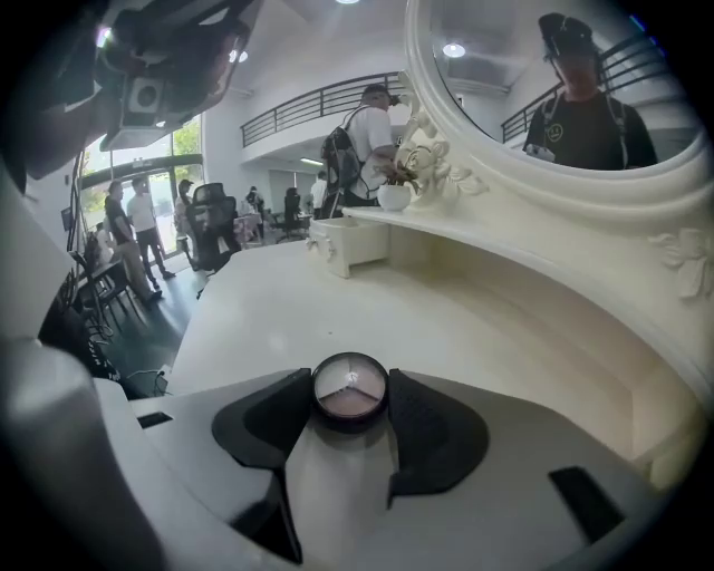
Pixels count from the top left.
### At what distance from the camera does point (470, 196) appear in millimetres?
220 mm

### Point to the small drawer box.
(348, 244)

### How far away does point (416, 253) sit from the point where this was shot in millimetres?
289 mm

